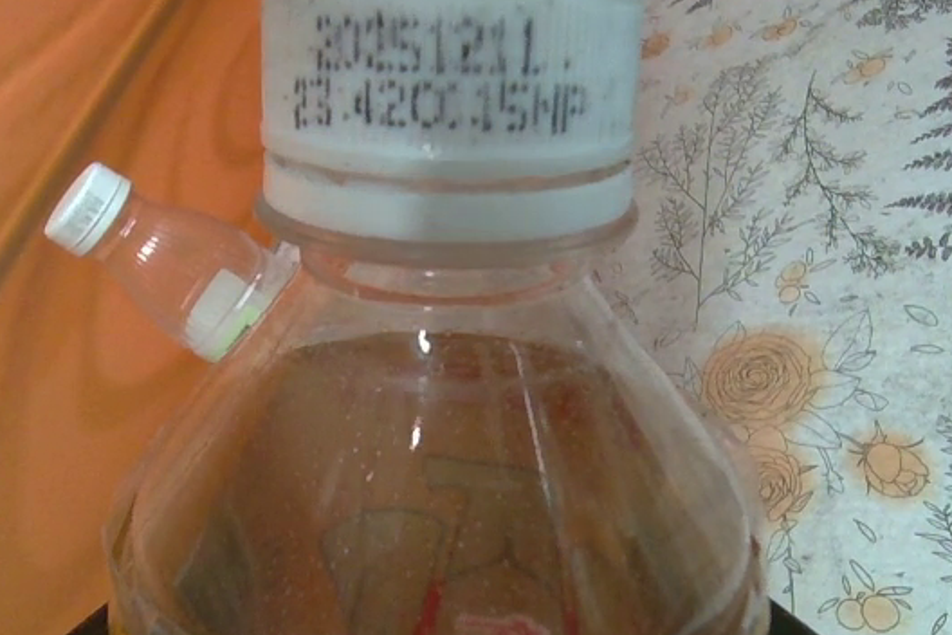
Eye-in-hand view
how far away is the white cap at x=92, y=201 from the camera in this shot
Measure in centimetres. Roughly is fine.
29 cm
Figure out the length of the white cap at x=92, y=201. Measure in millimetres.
37 mm
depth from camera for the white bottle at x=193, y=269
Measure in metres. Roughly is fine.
0.32 m
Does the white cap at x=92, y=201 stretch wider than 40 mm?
nope
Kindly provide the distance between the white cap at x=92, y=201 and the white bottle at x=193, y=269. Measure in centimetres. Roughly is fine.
5 cm
